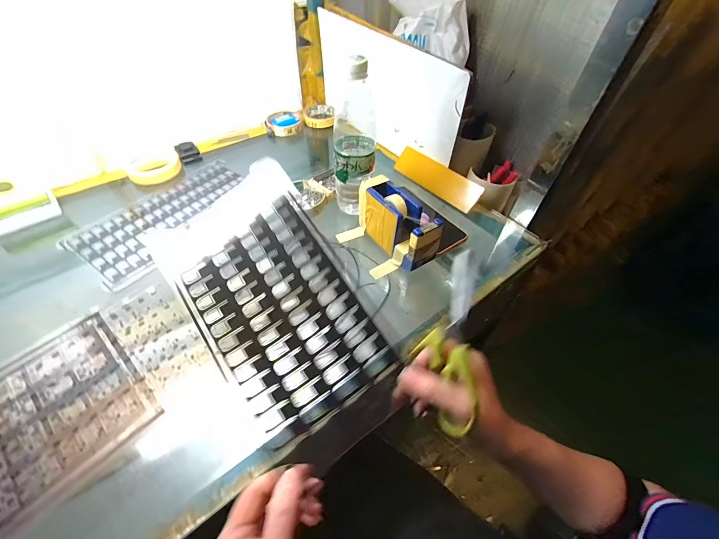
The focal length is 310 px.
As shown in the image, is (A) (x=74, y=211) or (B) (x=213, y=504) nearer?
(B) (x=213, y=504)

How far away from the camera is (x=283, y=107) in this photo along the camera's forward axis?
0.803 metres

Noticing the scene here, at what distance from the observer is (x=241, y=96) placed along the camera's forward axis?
0.774m

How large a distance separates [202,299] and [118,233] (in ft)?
0.997

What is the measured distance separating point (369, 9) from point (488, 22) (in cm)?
40.5

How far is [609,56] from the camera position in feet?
1.159

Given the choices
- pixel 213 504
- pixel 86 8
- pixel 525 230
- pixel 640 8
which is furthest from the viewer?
pixel 86 8

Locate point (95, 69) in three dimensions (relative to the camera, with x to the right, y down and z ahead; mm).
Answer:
(-527, -401, 628)

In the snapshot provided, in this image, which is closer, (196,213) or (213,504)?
(213,504)

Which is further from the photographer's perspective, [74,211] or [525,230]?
[74,211]

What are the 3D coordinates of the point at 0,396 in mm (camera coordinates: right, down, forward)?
(-382, 135, 334)

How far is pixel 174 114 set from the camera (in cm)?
73.7

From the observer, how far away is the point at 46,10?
21.74 inches

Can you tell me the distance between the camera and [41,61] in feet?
1.884

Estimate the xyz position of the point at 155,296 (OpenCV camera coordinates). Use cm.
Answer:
(-27.5, 3.6, 42.3)

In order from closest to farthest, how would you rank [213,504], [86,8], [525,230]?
[213,504] → [525,230] → [86,8]

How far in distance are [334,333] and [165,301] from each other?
25.7 cm

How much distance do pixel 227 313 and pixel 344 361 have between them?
0.422 ft

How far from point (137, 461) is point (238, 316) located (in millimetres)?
162

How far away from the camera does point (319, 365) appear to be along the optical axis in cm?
30.2

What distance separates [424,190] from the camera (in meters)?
0.629

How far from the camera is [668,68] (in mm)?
477

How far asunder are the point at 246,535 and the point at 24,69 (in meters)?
0.832
